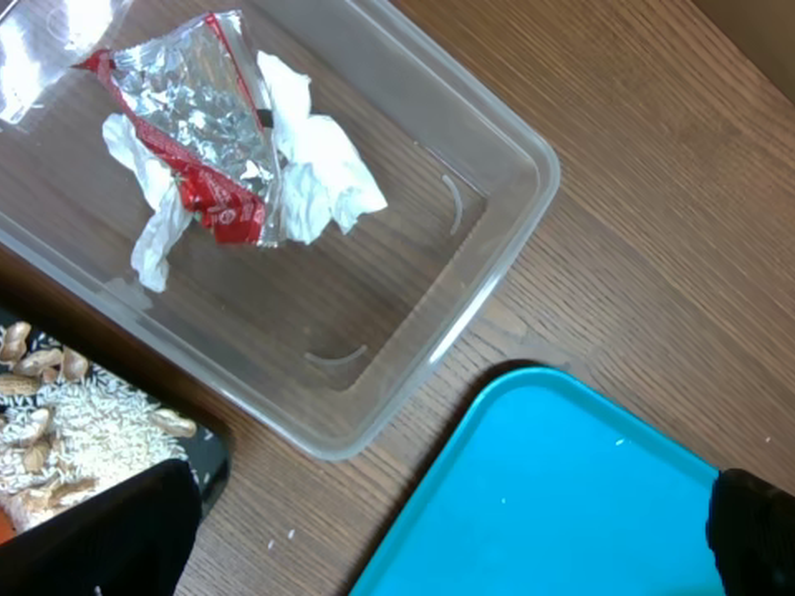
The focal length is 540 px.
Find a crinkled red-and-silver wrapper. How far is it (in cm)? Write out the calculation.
Pixel: (183, 80)
Edge pixels: (159, 38), (230, 241)
Size in the image = sqrt((230 - 159)^2 + (241 - 38)^2) = 215 px
Physical size ≈ 10.6 cm
Depth = focal length * physical size / size in the image = 540 * 10.6 / 215 = 26.6 cm
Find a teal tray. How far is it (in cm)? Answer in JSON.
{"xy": [558, 504], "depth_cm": 36.5}
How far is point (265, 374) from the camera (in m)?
0.335
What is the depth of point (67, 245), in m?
0.317
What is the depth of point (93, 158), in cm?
31.8
